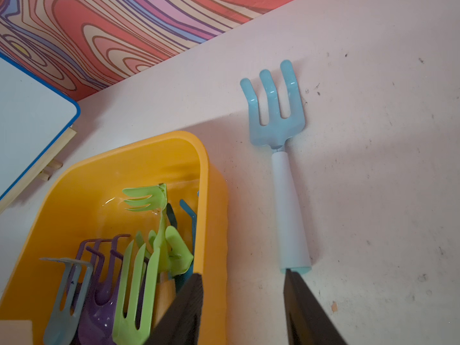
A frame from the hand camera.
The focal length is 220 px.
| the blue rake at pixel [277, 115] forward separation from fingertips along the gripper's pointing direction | 0.19 meters. |
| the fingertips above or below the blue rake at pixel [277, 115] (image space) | Below. |
